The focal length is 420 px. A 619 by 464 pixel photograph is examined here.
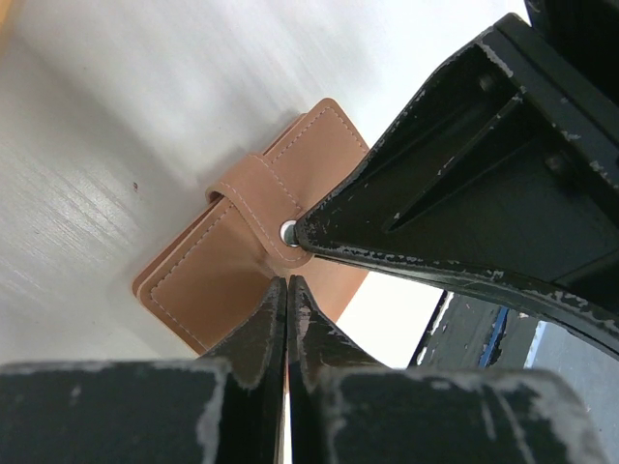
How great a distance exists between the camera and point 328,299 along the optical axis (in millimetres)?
175

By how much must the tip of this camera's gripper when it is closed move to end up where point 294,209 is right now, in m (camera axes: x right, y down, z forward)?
(0.002, -0.028, 0.008)

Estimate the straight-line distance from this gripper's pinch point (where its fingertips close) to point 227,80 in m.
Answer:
0.082

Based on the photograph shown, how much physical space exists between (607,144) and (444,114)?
47 mm

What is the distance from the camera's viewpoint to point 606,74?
96 millimetres

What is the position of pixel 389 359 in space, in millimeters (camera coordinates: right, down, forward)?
(43, 68, 226)

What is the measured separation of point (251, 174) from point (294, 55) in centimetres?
6.9

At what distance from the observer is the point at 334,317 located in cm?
18.0

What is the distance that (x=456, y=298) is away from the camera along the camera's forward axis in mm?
264

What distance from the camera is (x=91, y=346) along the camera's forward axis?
13.1 centimetres

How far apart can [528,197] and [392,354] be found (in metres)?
0.148

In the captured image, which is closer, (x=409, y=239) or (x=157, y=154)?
(x=409, y=239)

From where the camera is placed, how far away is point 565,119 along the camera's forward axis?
85 mm

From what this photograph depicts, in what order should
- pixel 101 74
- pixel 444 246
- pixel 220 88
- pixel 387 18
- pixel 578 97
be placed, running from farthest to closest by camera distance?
1. pixel 387 18
2. pixel 220 88
3. pixel 101 74
4. pixel 444 246
5. pixel 578 97

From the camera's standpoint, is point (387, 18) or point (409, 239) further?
point (387, 18)

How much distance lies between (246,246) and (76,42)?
0.084 metres

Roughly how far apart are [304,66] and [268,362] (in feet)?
0.480

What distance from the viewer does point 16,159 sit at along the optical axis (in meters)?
0.118

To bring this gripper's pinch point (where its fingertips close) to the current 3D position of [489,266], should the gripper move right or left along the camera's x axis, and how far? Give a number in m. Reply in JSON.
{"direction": "right", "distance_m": 0.050}

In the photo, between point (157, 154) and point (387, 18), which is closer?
point (157, 154)

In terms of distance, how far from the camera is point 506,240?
0.100 metres

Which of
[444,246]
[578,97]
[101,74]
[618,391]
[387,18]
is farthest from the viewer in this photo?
[618,391]

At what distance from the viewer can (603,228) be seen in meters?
0.086

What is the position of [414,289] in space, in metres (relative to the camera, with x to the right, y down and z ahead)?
(0.059, 0.033, 0.238)

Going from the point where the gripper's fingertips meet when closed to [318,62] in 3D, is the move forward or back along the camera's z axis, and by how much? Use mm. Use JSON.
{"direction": "forward", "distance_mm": 42}

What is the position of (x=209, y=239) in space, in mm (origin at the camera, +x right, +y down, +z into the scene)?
(-33, 2, 135)

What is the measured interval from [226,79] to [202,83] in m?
0.011
